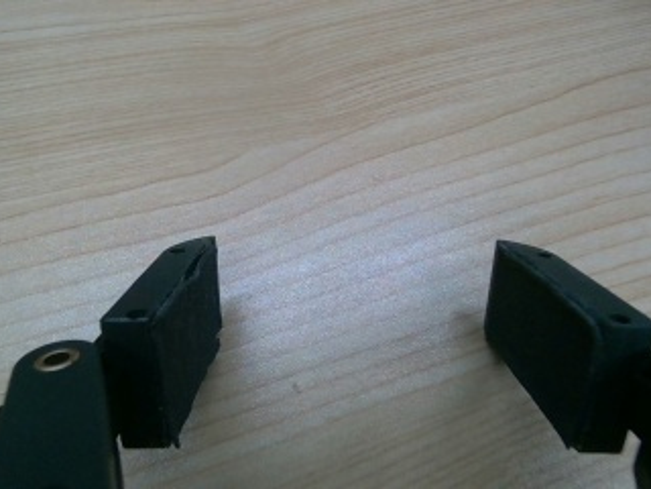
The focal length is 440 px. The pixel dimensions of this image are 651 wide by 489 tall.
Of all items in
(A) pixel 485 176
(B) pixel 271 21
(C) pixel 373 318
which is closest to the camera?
(C) pixel 373 318

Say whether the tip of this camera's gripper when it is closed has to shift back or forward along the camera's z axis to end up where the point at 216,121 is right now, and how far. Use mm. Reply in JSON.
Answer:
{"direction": "forward", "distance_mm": 26}

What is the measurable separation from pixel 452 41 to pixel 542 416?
129mm

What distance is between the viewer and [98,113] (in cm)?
14.0

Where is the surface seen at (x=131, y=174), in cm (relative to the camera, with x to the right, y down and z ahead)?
(-5.8, -2.1, 12.9)

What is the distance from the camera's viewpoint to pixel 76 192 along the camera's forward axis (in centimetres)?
12.5

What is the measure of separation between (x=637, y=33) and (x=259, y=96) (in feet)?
0.472

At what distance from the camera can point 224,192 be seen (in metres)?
0.127

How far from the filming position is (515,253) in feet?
0.273

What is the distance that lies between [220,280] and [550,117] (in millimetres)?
117

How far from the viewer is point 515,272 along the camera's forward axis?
82 millimetres

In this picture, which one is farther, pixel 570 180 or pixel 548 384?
pixel 570 180

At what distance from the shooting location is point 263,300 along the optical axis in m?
0.111

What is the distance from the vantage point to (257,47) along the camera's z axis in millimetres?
158

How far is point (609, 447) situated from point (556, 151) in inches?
3.82

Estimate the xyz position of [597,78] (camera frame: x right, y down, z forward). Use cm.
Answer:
(9.4, -5.8, 15.5)

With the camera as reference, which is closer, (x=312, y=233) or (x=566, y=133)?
(x=312, y=233)

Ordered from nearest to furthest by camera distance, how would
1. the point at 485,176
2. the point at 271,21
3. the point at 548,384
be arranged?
the point at 548,384, the point at 485,176, the point at 271,21

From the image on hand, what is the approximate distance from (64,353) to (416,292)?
7.9 cm

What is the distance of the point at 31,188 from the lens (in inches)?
4.94

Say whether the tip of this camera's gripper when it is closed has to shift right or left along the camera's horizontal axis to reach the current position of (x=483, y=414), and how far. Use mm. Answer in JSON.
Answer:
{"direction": "right", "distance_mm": 29}

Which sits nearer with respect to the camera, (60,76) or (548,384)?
(548,384)

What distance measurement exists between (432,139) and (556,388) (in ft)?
0.290

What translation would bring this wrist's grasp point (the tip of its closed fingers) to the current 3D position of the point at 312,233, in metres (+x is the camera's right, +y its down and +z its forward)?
(-0.010, -0.011, 0.008)

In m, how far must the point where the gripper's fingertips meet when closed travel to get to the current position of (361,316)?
0.011

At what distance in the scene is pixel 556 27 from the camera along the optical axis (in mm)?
169

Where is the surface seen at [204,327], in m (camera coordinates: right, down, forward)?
(-0.023, 0.016, 0.083)
